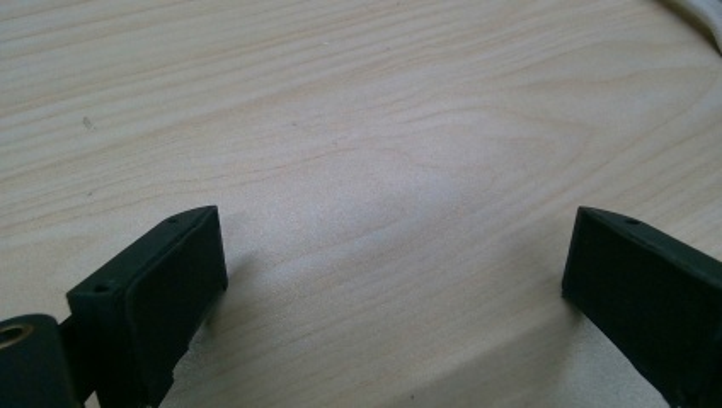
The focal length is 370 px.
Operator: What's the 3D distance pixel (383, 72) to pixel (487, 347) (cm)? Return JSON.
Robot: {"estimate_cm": 9.7}
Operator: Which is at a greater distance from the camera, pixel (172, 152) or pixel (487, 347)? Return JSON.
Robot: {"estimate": "pixel (172, 152)"}
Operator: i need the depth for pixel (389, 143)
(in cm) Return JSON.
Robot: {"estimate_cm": 12.1}
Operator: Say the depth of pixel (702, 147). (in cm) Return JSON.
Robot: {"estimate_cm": 12.1}
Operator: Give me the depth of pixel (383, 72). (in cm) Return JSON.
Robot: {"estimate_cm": 13.4}
